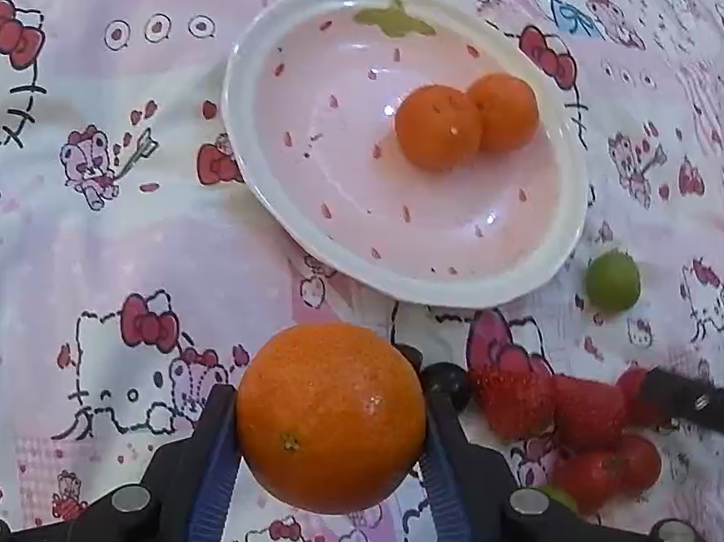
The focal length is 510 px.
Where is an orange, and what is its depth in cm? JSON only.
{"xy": [331, 409], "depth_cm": 9.4}
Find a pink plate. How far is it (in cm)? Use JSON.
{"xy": [317, 79], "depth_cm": 26.0}
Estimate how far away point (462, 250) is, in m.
0.245
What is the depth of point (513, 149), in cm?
25.8
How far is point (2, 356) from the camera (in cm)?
16.1
